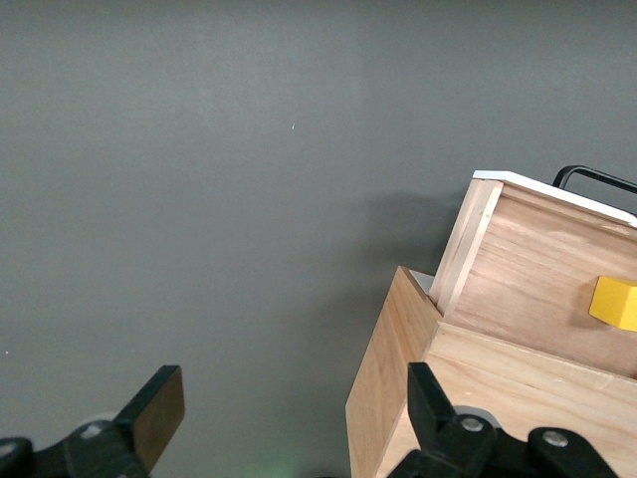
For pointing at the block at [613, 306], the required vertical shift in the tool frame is down.
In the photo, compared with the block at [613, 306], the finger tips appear lower.
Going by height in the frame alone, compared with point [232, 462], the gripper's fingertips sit higher.
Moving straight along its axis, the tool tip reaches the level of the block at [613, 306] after 0.274 m.
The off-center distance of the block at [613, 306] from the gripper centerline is 0.346 m to the right.
